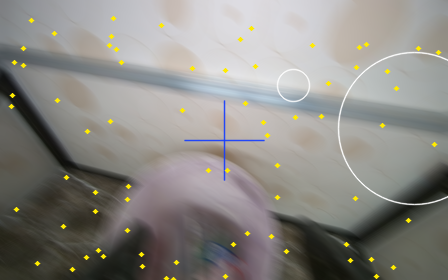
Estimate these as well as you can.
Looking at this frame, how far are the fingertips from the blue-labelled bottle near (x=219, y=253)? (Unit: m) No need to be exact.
0.34 metres

